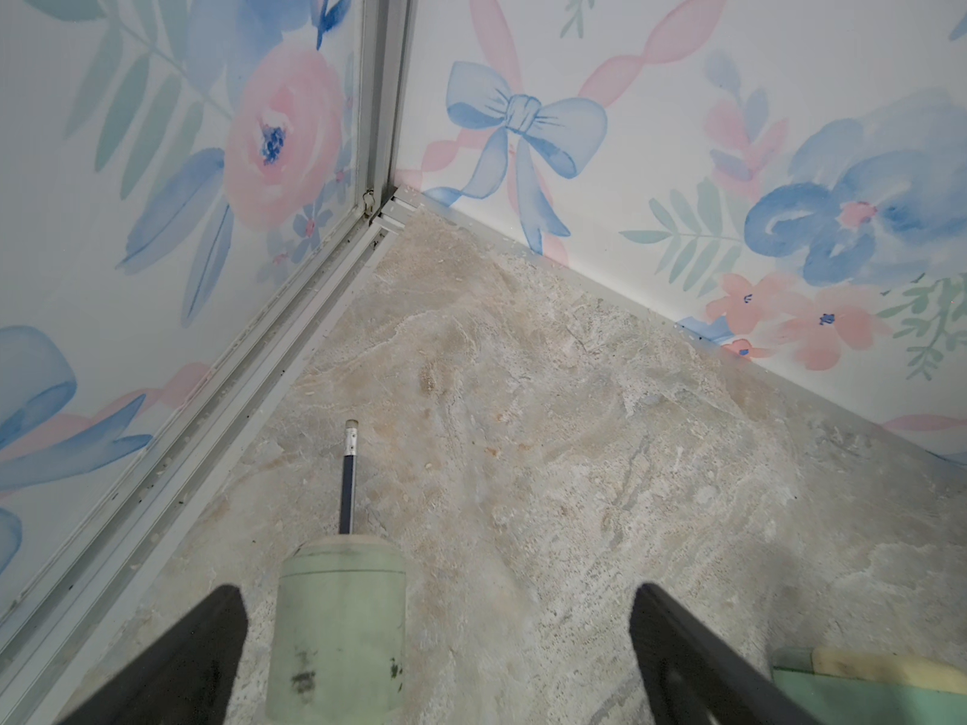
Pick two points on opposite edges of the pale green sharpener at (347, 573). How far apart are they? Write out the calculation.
Actual span ≈ 5.2 cm
Endpoints: (281, 572), (406, 575)
Span in the image = √((406 − 281)² + (575 − 572)²) = 125 px
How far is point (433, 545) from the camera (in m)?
0.261
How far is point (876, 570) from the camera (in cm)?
32.4
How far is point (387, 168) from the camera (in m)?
0.418
